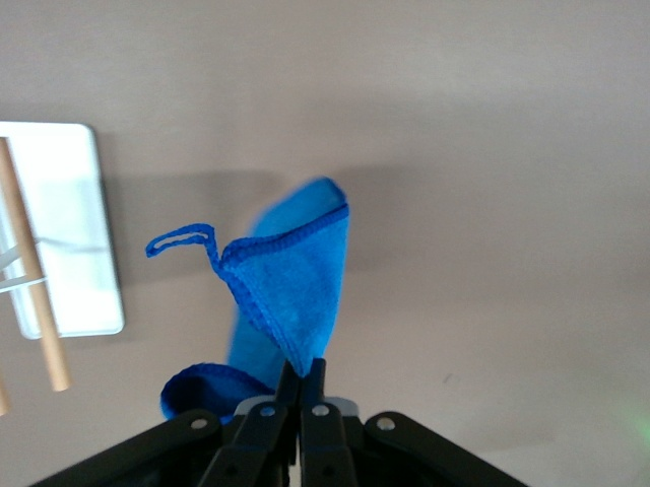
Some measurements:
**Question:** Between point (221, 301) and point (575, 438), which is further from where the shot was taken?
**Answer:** point (575, 438)

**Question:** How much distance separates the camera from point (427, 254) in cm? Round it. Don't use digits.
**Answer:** fifty-two centimetres

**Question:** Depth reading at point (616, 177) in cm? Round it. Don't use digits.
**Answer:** fifty-three centimetres

